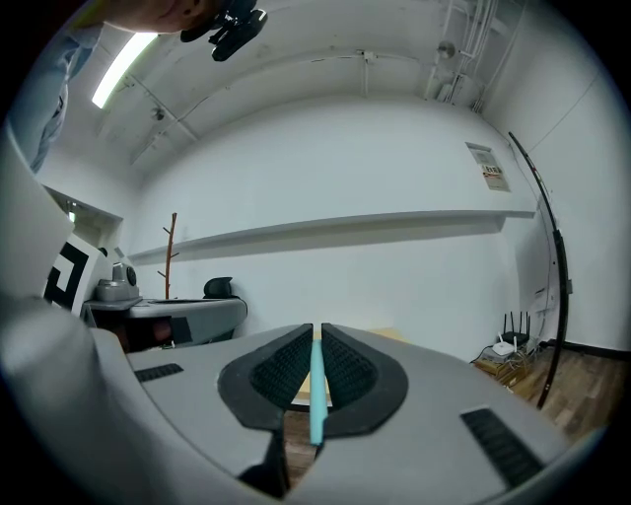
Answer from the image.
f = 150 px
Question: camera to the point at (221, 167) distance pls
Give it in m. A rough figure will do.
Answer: 1.26 meters

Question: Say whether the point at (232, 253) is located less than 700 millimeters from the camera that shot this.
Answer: No

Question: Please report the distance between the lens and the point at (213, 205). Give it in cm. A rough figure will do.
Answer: 116 centimeters

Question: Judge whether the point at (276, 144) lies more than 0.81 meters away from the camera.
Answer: Yes

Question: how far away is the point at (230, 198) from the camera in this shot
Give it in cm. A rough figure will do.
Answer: 114 centimeters

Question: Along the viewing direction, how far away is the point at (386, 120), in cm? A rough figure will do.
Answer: 106 centimeters

